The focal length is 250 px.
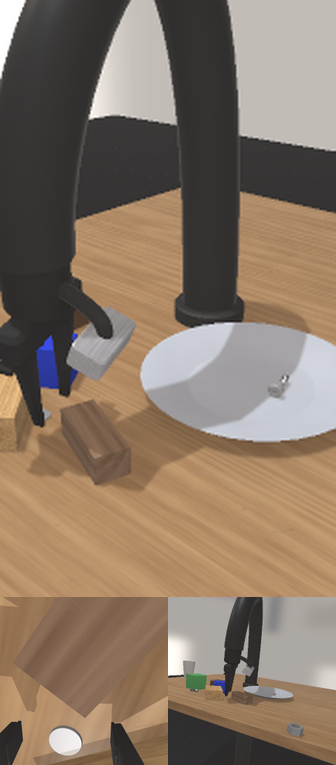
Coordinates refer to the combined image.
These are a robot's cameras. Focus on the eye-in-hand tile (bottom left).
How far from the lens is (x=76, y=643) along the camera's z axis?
3.23 inches

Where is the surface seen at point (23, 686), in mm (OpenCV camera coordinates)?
(-31, 3, 126)

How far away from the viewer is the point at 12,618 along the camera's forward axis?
113 mm

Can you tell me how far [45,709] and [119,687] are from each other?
41 mm

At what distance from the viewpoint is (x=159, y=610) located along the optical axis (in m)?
0.073

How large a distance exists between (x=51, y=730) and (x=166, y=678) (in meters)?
0.066

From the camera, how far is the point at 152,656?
0.354 feet

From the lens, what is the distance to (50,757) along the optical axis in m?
0.143

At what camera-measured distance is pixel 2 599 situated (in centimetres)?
11.0

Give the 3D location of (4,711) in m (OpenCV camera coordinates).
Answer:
(-0.043, 0.017, 0.135)

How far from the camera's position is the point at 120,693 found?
4.64 inches

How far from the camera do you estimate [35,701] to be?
0.129 meters
